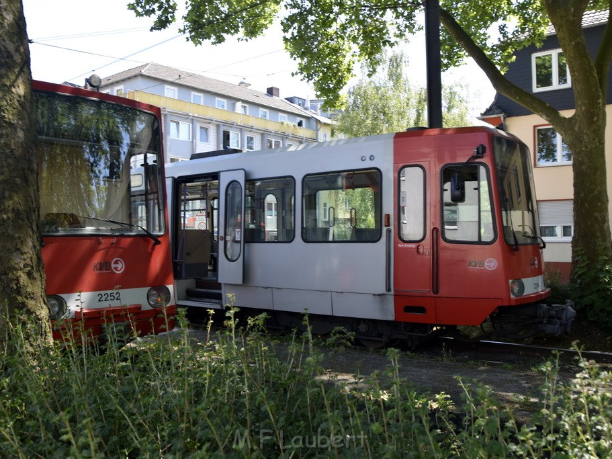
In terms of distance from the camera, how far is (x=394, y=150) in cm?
899

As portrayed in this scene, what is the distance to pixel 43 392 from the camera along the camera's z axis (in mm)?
3618

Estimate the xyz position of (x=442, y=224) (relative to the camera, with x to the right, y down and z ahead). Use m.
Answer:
(1.84, -0.06, 8.59)

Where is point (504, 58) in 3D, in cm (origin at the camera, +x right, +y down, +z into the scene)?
(478, -412, 1535)

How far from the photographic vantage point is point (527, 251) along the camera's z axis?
347 inches

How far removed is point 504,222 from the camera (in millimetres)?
8449

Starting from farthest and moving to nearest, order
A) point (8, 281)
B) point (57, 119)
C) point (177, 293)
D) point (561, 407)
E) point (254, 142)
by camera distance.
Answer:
point (254, 142)
point (177, 293)
point (57, 119)
point (8, 281)
point (561, 407)

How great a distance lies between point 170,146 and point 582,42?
4179 cm

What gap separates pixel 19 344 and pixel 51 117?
2913mm

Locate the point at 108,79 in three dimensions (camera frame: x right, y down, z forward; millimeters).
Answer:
(-17229, -13067, 55110)

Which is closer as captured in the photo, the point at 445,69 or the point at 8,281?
the point at 8,281

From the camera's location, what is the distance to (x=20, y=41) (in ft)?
16.7

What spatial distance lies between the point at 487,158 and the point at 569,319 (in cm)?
249

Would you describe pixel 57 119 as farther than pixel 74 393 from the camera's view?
Yes

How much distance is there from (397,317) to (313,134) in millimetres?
60298

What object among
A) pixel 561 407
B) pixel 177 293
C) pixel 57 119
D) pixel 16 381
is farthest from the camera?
pixel 177 293

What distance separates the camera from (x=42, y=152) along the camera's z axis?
645cm

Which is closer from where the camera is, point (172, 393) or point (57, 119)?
point (172, 393)

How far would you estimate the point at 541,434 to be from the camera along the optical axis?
3215 mm

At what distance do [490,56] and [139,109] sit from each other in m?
10.6

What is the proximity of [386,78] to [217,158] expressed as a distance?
1321 inches

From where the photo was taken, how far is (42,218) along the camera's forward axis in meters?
6.31

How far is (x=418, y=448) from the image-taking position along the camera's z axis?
2.82 meters
